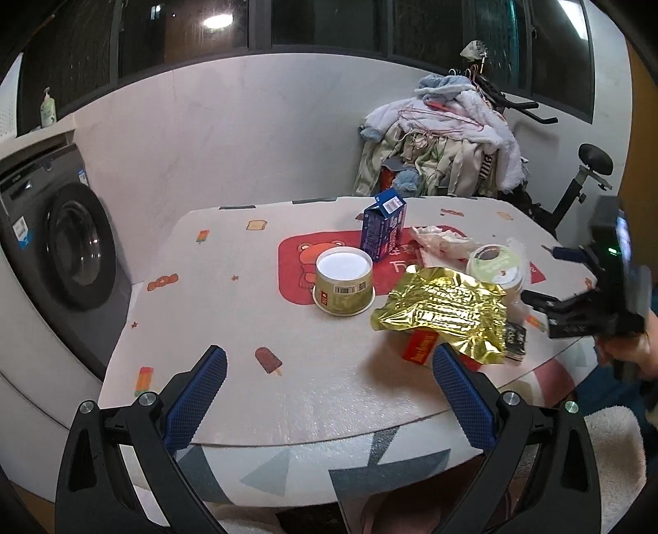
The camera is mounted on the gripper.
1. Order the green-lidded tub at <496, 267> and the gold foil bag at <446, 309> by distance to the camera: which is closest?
gold foil bag
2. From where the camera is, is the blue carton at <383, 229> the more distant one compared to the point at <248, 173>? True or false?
False.
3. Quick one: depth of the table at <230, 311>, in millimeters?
322
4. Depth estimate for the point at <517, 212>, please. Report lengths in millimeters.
604
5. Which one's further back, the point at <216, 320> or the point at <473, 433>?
point at <216, 320>
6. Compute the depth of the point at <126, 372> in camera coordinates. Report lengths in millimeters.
229
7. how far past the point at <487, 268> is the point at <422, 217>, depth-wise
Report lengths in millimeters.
248
